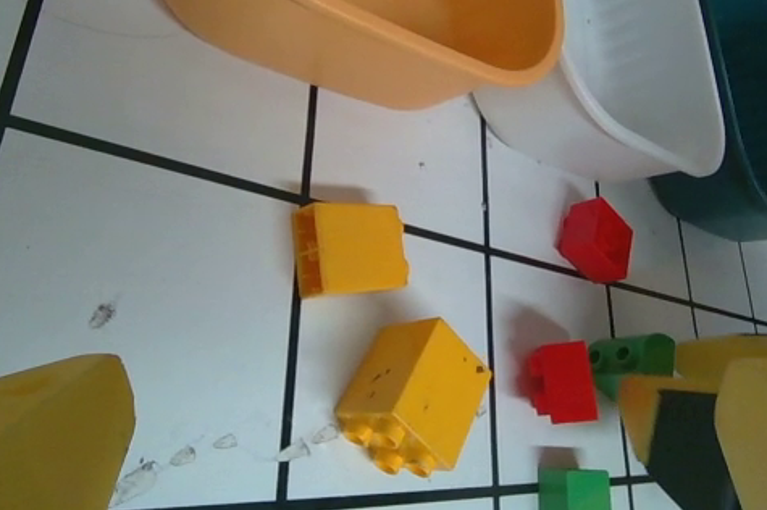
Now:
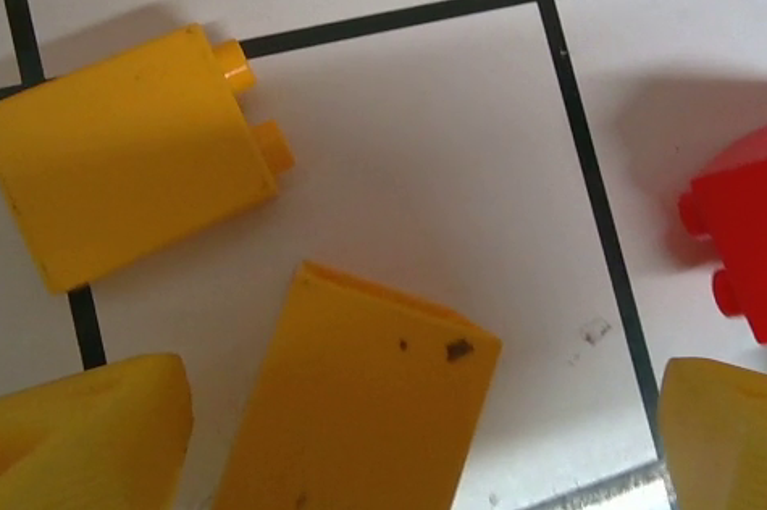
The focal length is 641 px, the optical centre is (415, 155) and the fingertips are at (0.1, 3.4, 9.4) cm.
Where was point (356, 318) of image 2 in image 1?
[452, 342]
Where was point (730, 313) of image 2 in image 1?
[542, 413]
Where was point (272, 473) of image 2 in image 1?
[418, 391]
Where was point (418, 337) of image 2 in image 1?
[469, 358]
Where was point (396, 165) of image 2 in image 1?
[426, 300]
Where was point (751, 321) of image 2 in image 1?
[552, 413]
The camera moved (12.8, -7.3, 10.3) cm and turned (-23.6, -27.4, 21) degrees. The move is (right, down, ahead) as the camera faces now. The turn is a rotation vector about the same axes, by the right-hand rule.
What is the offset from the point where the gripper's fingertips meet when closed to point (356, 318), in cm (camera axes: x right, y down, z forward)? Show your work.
Match in image 1: (452, 342)
Lens distortion: small
Corrected for the turn = (452, 342) rotated by (23.6, 27.4, -21) degrees = (813, -11)
Parallax in x = 813 - 356 = 457 px
Pixels from centre = 813 - 415 = 398 px
Depth = (focal length * move right - pixels from centre * move ahead) / parallax = (641 * 12.8 - 398 * 10.3) / 457 = (8204.8 - 4099.4) / 457 = 4105.4 / 457 = 9.0 cm
Right of the camera = (x - centre x) * depth / focal length = (356 - 415) * 9.0 / 641 = -0.8 cm
Down from the camera = (y - centre y) * depth / focal length = (318 - 155) * 9.0 / 641 = 2.3 cm
From the fingertips = (right, down, depth) - fingertips = (-0.8, 2.3, 9.0) - (0.1, 3.4, 9.4) = (-0.9, -1.1, -0.4) cm
Between the fingers? maybe
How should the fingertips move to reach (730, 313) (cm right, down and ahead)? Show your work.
Match in image 1: (542, 413)
Lens distortion: small
Corrected for the turn = (542, 413) rotated by (23.6, 27.4, -21) degrees = (959, 28)
Parallax in y = 28 - 313 = -285 px
Pixels from centre = 28 - 155 = -127 px
Depth = (focal length * move down - pixels from centre * move ahead) / parallax = (641 * (-7.3) - (-127) * 10.3) / (-285) = (-4679.3 - (-1308.1)) / (-285) = -3371.2 / (-285) = 11.8 cm
Right of the camera = (x - centre x) * depth / focal length = (730 - 415) * 11.8 / 641 = 5.8 cm
Down from the camera = (y - centre y) * depth / focal length = (313 - 155) * 11.8 / 641 = 2.9 cm
From the fingertips = (right, down, depth) - fingertips = (5.8, 2.9, 11.8) - (0.1, 3.4, 9.4) = (5.7, -0.5, 2.4) cm
Between the fingers? no
